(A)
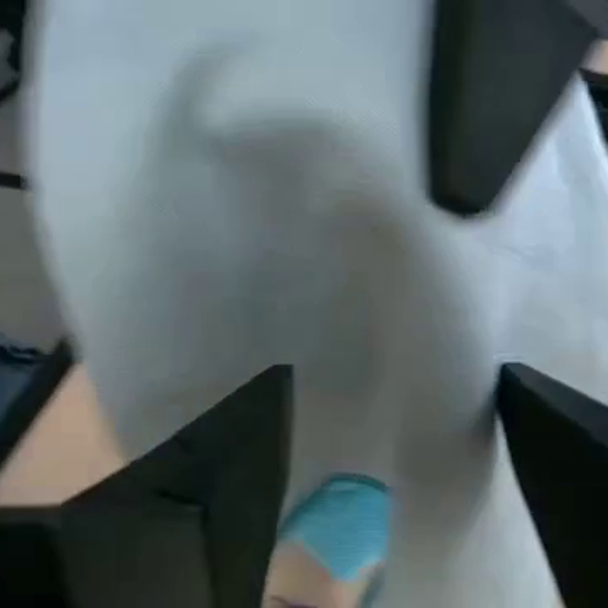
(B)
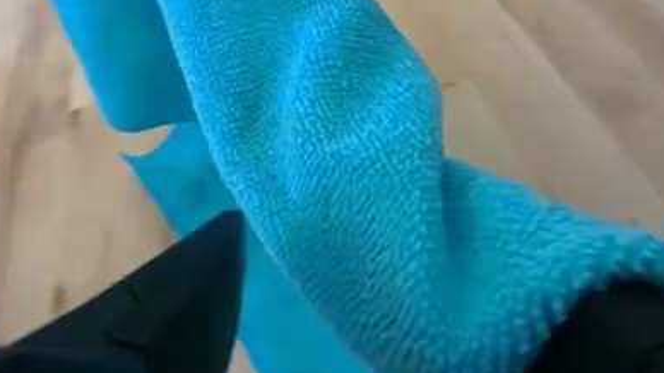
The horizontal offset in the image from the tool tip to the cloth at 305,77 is 1.1 centimeters to the left.
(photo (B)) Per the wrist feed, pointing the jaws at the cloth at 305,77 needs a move up.
